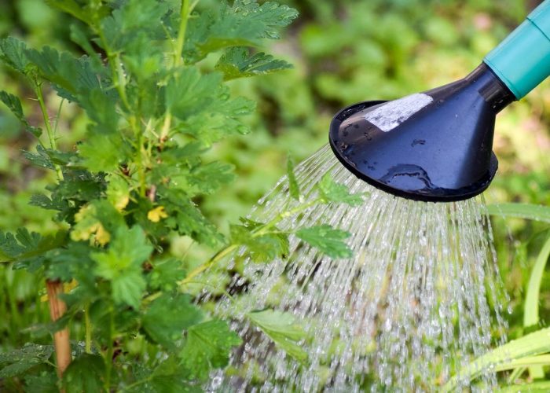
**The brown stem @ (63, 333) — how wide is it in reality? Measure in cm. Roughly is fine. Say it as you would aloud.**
One centimetre.

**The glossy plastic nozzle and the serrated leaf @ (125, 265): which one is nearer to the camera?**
The serrated leaf.

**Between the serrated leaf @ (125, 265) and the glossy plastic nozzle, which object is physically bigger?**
The glossy plastic nozzle.

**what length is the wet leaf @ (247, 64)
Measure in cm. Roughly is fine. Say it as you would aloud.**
Five centimetres.

